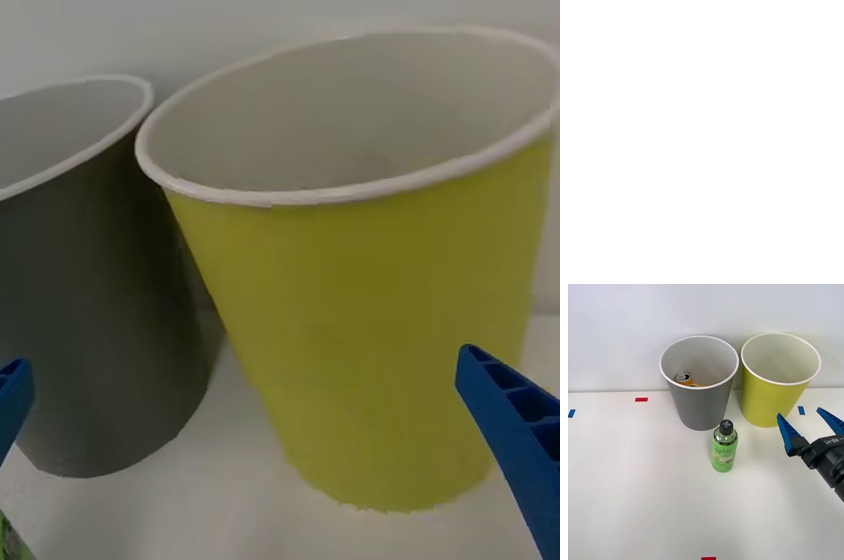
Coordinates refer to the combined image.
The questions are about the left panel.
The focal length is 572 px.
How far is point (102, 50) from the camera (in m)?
0.422
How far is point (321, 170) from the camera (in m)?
0.399
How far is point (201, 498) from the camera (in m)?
0.362
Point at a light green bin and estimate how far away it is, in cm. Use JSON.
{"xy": [378, 317], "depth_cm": 23.8}
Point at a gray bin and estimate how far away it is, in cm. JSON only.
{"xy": [60, 317], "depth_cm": 31.9}
